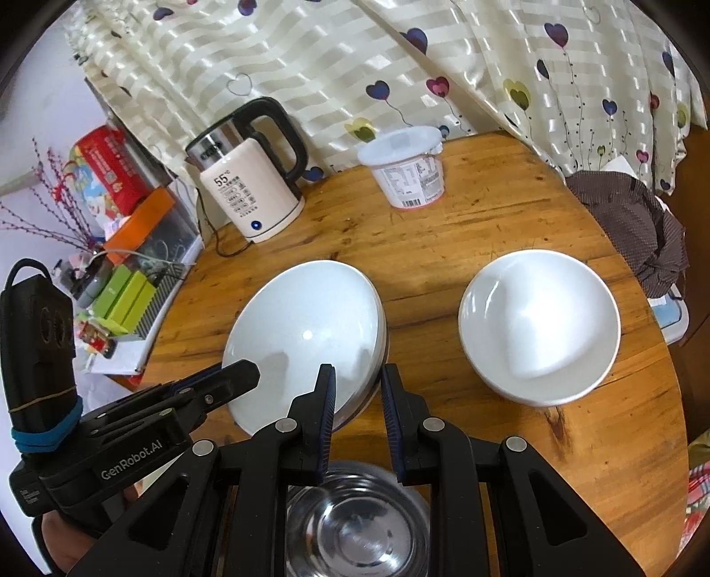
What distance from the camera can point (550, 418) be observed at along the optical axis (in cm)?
14.6

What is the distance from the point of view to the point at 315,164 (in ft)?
1.757

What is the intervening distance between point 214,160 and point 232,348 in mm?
378

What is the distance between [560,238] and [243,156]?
1.532 feet

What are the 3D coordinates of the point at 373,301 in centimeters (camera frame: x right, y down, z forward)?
(0.9, 0.0, 13.4)

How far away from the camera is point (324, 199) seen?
491 mm

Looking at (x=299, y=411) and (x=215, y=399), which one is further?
(x=215, y=399)

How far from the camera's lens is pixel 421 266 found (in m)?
0.287

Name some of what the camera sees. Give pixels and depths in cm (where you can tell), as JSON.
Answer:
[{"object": "white plate", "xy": [305, 332], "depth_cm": 18.1}, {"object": "dark cloth", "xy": [629, 221]}, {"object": "round wooden table", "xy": [465, 231], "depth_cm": 29.1}, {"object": "white lidded tub", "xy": [405, 167], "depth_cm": 29.8}, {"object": "steel bowl", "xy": [359, 528], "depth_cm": 15.1}, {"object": "electric kettle", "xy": [248, 182], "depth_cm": 40.8}]

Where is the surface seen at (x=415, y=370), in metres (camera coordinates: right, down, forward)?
(0.051, 0.058, 0.220)

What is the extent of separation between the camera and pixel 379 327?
12.8cm

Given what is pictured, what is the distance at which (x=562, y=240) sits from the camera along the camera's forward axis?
224 millimetres

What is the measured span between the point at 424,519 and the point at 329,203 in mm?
474

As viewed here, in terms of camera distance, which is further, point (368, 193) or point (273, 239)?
point (273, 239)

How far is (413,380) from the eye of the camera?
0.215 m

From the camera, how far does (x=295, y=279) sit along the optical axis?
17.5cm

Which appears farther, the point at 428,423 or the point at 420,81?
the point at 420,81

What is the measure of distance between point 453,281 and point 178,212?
81.3 centimetres
